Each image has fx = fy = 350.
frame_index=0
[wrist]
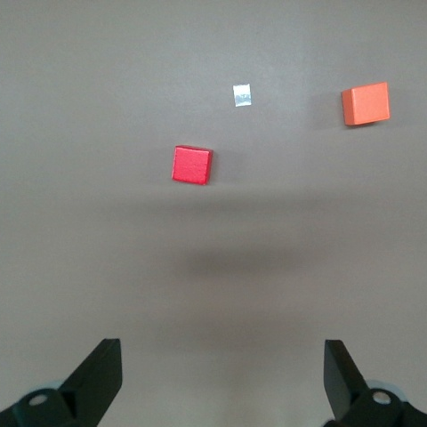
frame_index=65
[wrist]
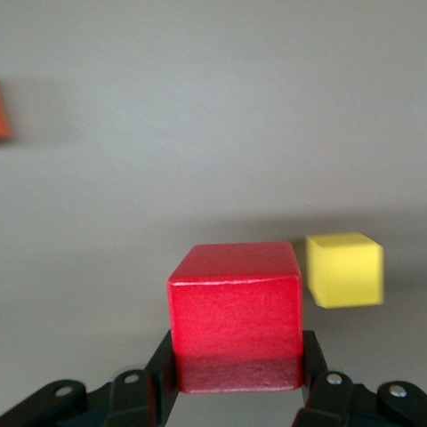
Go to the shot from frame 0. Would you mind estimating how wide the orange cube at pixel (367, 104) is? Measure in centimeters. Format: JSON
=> {"result_cm": 6.3}
